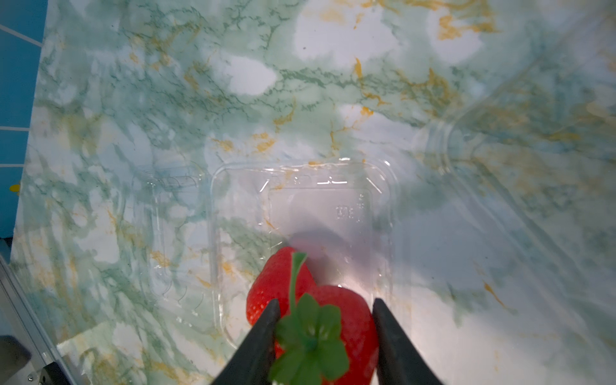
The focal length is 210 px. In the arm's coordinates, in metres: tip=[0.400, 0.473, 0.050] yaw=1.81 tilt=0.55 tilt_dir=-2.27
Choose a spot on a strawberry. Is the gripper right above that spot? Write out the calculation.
Strawberry: at (346, 320)
Going straight down, the gripper lands at: (320, 311)
Error right in the image ≈ 0.015 m
Error up in the image ≈ 0.008 m, ignoring height (the point only appears below the landing spot because of the viewpoint)
Image right, in the arm's axes = (cos(yaw), sin(yaw)) = (cos(1.81), sin(1.81)) = (-0.237, 0.972)
Image up, in the arm's axes = (-sin(yaw), cos(yaw)) = (-0.972, -0.237)
Move = error right · image right + error up · image up = 0.015 · (-0.237, 0.972) + 0.008 · (-0.972, -0.237) = (-0.011, 0.013) m
New position = tip + move = (0.400, 0.473) + (-0.011, 0.013) = (0.389, 0.486) m
Distance to move = √((-0.011)² + 0.013²) = 0.017 m
Lined up (within 0.02 m)? 0.017 < 0.02, so yes
